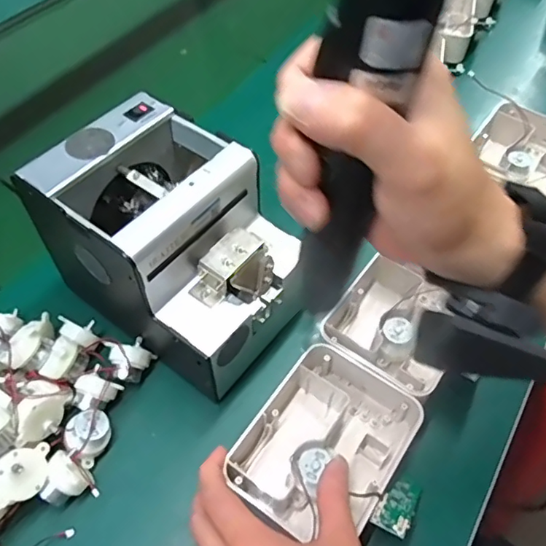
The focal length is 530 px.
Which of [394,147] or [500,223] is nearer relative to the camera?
[394,147]

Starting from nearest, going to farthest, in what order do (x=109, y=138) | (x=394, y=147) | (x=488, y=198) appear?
(x=394, y=147)
(x=488, y=198)
(x=109, y=138)

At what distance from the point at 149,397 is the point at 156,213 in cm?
15.8

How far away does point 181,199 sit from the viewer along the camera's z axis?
1.182ft

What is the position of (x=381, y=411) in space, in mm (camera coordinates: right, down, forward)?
(85, 109, 414)

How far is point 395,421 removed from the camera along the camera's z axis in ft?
1.340

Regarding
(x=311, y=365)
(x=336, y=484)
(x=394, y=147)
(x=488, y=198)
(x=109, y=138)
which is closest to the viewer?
(x=394, y=147)

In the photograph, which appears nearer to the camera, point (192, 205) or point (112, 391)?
point (192, 205)

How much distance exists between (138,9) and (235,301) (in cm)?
91.6

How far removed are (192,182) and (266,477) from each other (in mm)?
217

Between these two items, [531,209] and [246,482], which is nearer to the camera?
[531,209]

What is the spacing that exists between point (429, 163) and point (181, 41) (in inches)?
24.99

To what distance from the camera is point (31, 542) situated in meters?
0.360

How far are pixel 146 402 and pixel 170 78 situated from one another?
1.607 ft

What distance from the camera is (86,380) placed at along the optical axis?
40.3 cm

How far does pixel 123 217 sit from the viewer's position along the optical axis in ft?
1.402

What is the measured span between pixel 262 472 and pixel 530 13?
2.668 feet

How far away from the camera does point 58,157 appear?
37.7cm

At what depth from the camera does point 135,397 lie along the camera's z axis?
42.6 centimetres

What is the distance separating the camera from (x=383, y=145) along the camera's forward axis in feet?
0.634

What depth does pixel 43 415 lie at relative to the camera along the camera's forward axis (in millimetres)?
372

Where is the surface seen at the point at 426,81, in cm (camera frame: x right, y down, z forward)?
(6.3, -7.8, 21.4)

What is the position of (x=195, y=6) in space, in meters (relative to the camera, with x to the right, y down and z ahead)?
(-0.162, -0.561, 1.112)
